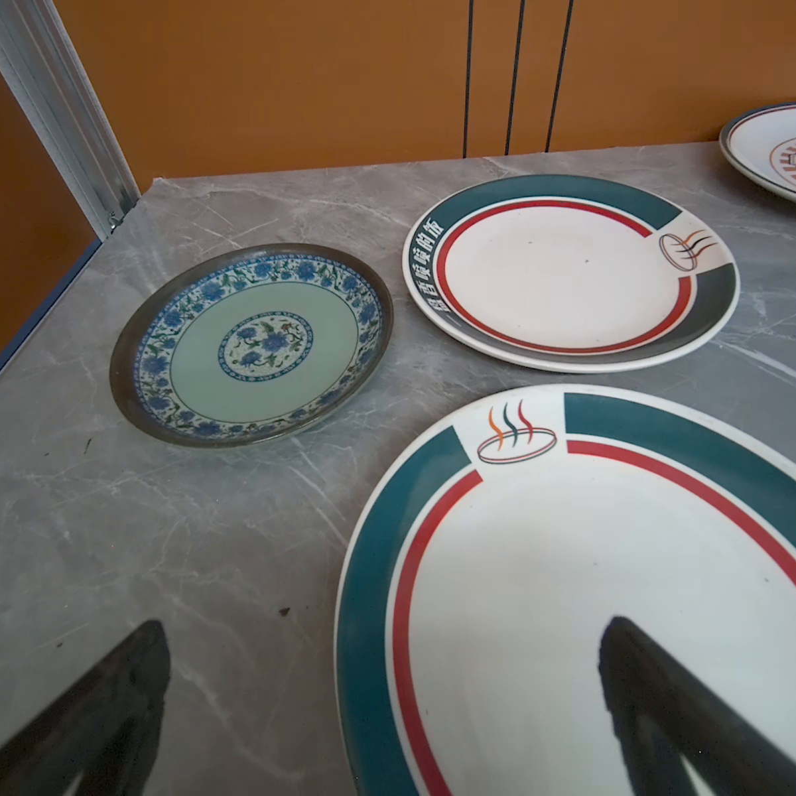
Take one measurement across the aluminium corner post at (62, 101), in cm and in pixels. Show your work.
Real size: about 5.8 cm
Endpoints: (29, 121), (91, 85)
Size in pixels = sqrt((91 - 29)^2 + (121 - 85)^2) = 72 px
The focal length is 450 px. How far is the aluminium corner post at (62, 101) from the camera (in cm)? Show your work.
Depth = focal length * real size / size in pixels = 450 * 5.8 / 72 = 36.2 cm
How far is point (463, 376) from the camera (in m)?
0.233
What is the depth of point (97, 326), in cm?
28.5
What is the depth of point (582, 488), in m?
0.183
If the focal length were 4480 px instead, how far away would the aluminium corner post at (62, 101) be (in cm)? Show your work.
Depth = focal length * real size / size in pixels = 4480 * 5.8 / 72 = 360.9 cm
